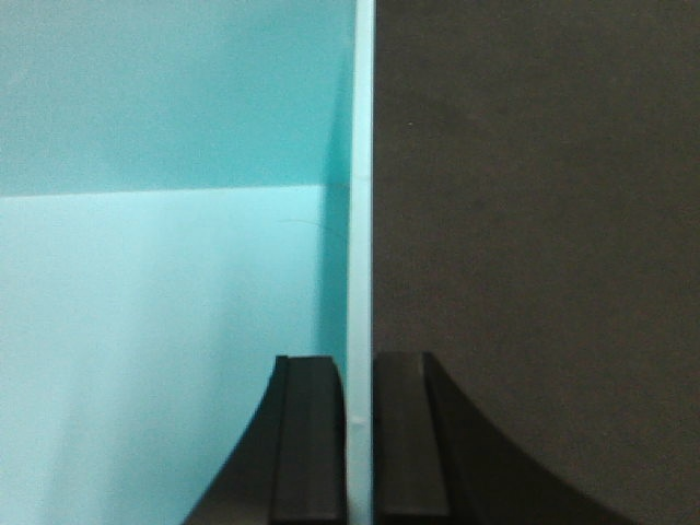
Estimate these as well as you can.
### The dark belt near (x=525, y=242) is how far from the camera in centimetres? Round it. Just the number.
49

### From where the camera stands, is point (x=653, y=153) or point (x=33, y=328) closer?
point (x=33, y=328)

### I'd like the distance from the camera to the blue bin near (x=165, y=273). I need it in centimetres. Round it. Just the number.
22

